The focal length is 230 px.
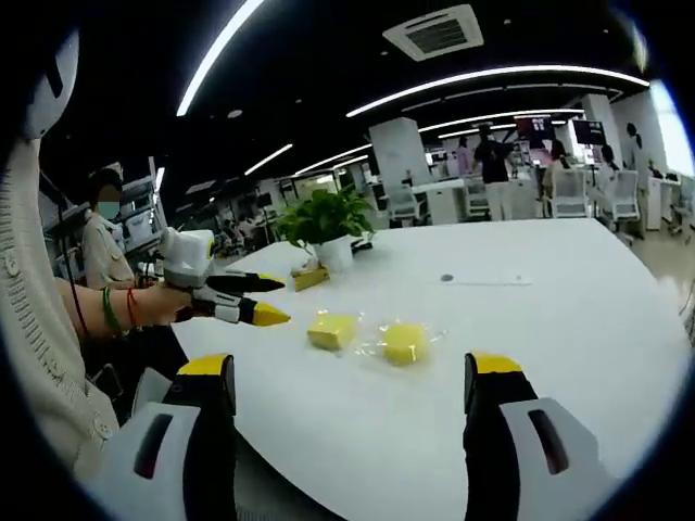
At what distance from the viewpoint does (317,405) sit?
31.7 cm

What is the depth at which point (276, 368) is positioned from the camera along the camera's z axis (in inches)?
16.95

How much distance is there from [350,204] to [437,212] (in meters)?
2.618

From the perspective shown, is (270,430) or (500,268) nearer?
(270,430)

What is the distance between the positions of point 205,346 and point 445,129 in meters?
6.249

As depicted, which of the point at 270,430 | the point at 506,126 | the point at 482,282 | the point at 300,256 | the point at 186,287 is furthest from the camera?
the point at 506,126

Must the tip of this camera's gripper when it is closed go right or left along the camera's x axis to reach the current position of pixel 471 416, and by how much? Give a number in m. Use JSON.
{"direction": "right", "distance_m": 0.037}

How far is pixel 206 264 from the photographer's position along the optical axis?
263mm

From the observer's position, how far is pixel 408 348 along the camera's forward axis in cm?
35.4

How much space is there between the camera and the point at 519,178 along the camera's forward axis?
224.5 cm

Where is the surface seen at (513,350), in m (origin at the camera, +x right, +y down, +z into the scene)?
(0.279, 0.160, 0.293)

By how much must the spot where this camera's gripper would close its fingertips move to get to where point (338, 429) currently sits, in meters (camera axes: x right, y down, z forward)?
(-0.027, 0.196, 0.137)

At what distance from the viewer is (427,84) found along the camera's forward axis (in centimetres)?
289.7

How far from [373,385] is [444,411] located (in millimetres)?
130

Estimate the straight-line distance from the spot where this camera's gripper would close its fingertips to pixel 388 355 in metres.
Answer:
0.277

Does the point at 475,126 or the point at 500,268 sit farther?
the point at 475,126

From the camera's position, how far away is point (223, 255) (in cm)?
511.2

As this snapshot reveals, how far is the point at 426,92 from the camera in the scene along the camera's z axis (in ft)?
12.568

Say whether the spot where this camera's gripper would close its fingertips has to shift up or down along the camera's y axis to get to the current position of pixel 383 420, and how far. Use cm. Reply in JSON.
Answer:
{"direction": "down", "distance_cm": 17.9}

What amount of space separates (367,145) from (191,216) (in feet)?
15.679

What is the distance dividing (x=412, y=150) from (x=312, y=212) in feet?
16.769

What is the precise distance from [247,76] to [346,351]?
308.2cm

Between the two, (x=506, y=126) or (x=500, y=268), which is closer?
(x=500, y=268)

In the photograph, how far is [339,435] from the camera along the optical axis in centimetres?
25.3

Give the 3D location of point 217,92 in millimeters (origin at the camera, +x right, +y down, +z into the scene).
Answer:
(-1664, -2079, 2000)

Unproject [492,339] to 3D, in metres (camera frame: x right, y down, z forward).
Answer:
(0.260, 0.150, 0.338)

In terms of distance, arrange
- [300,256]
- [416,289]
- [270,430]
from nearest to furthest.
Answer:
[270,430] < [416,289] < [300,256]
